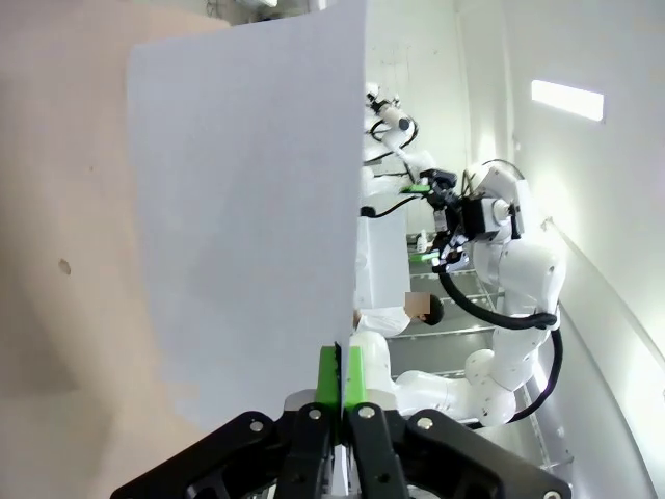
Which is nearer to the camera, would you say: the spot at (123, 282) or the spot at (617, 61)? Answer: spot at (123, 282)
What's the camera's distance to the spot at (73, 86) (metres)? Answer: 0.26
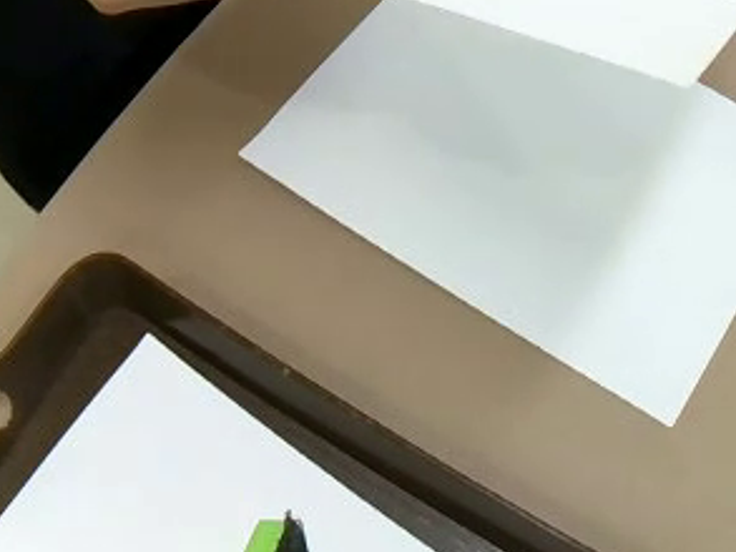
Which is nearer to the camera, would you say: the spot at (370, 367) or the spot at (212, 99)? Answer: spot at (370, 367)
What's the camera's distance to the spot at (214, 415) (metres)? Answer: 0.48
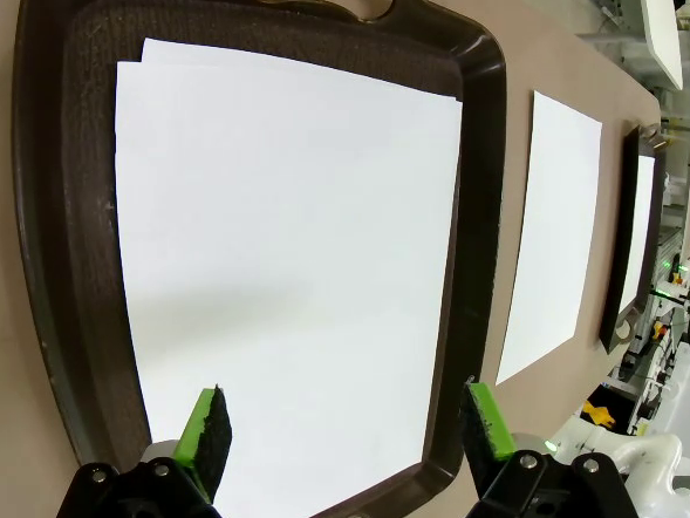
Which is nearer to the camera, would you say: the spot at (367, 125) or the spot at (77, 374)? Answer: spot at (77, 374)
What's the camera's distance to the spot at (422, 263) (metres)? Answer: 0.29
